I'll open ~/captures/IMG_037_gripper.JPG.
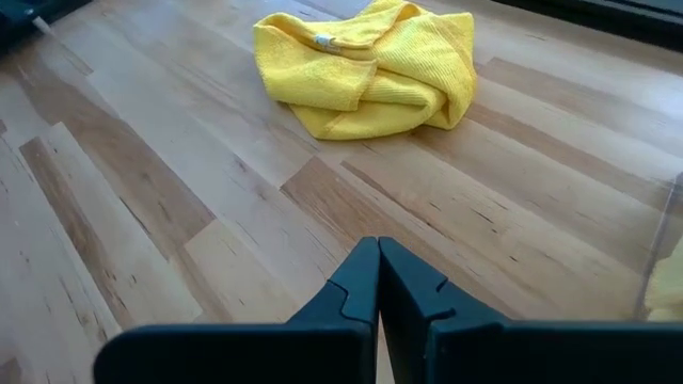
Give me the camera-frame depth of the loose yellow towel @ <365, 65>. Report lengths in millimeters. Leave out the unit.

265

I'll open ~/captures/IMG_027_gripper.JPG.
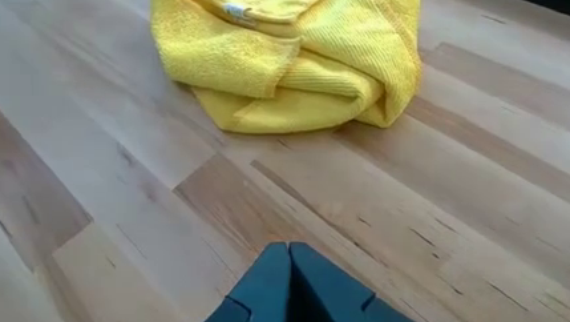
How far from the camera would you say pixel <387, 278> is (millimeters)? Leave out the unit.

211

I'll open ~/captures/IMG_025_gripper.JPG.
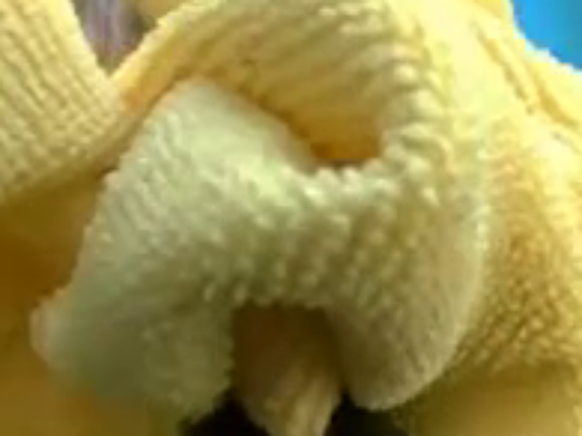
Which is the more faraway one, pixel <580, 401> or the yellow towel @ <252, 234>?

pixel <580, 401>

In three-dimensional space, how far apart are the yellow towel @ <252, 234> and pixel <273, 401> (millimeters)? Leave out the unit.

18

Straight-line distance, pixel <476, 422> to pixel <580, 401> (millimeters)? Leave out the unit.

13

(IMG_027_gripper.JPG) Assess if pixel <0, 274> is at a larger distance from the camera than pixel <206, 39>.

No.

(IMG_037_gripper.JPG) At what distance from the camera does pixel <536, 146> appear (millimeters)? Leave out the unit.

236

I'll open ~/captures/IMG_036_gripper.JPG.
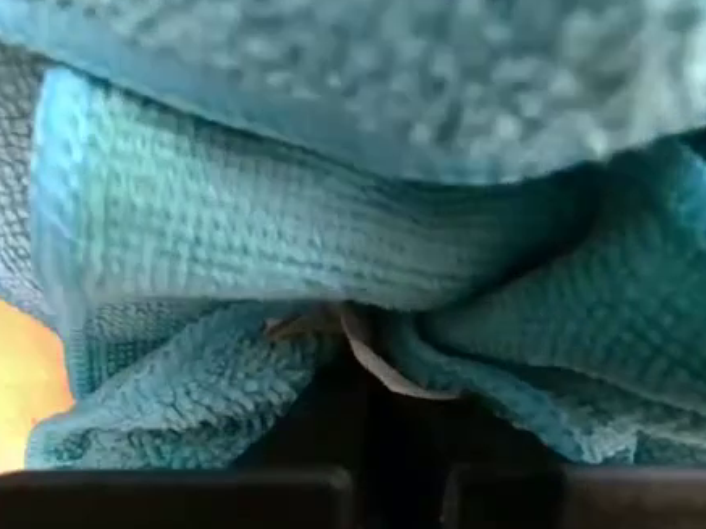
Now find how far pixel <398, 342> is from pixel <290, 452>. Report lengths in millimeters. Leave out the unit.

30

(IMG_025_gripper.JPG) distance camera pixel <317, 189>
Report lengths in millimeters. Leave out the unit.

92

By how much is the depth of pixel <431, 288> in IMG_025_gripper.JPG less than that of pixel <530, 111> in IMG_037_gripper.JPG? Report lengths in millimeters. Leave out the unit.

158

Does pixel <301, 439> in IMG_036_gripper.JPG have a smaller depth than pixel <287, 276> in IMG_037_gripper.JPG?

Yes.

